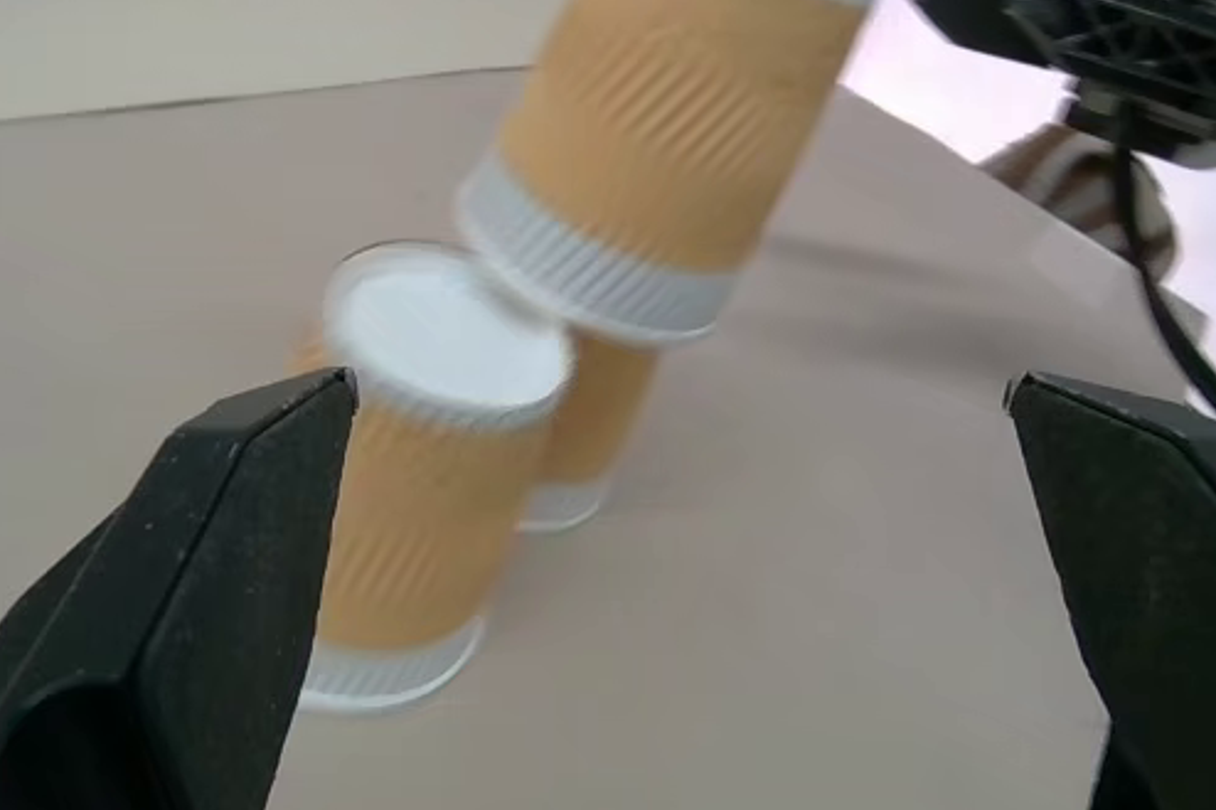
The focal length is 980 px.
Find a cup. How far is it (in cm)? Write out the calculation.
Position in the image: (464, 370)
Edge pixels: (319, 707), (472, 259)
Size in pixels = sqrt((472 - 319)^2 + (707 - 259)^2) = 473 px
True size: about 10.1 cm
Depth = focal length * true size / size in pixels = 980 * 10.1 / 473 = 20.9 cm
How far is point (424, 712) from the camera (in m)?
0.212
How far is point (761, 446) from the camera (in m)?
0.338
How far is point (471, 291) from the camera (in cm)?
20.8
